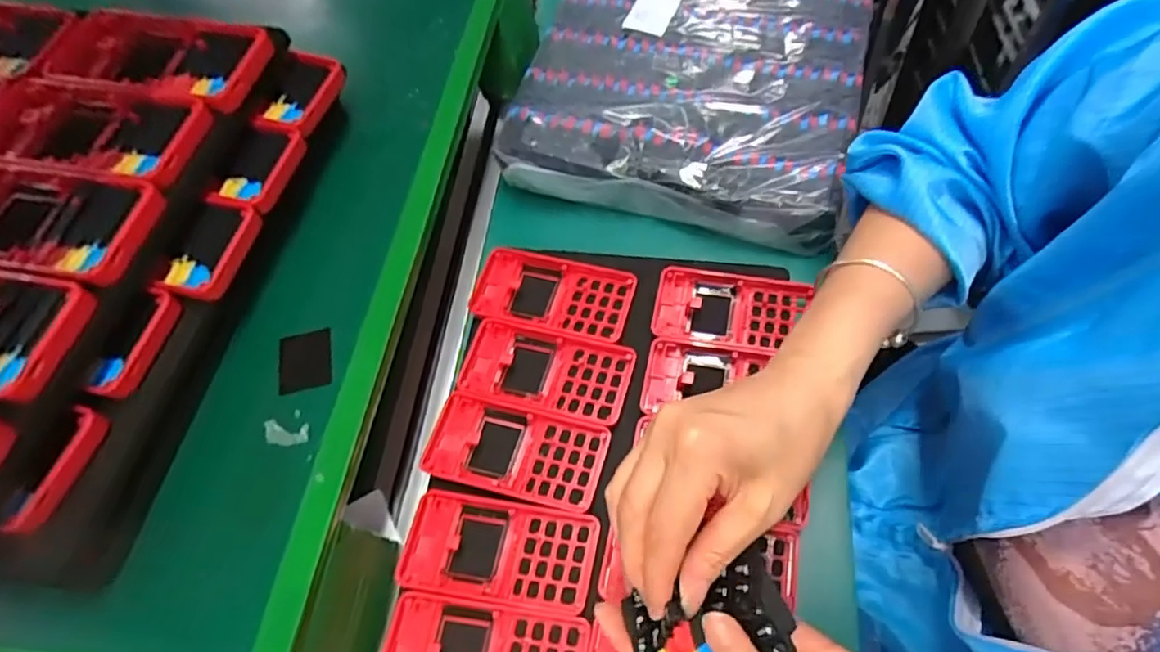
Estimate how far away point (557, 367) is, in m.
0.446
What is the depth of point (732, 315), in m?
0.464
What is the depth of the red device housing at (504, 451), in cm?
42.7
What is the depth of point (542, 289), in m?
0.476
